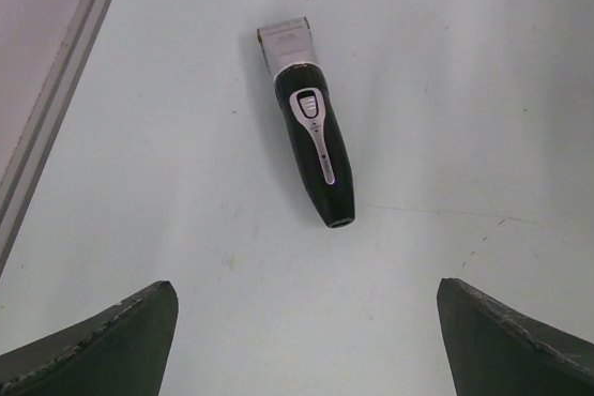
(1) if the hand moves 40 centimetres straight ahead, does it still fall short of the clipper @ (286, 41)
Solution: No
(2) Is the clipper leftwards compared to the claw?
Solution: Yes
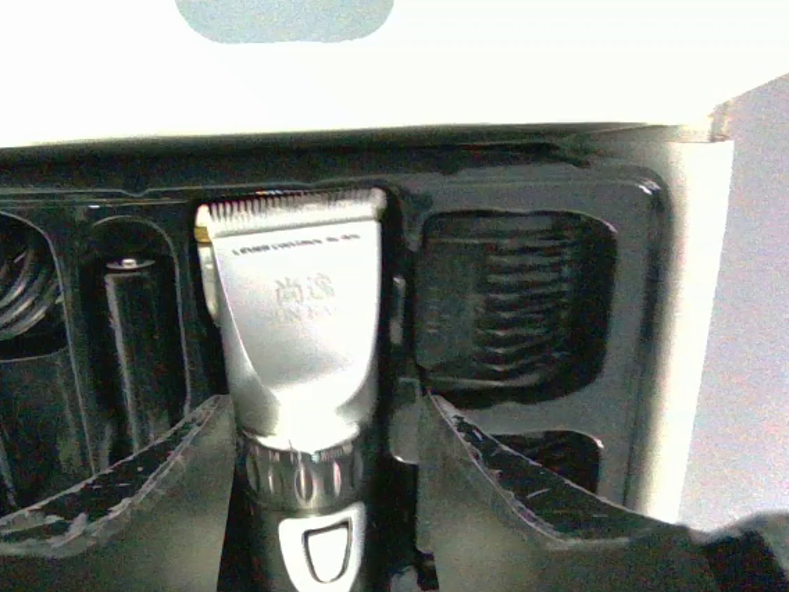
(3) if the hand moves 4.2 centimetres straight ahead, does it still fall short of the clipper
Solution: No
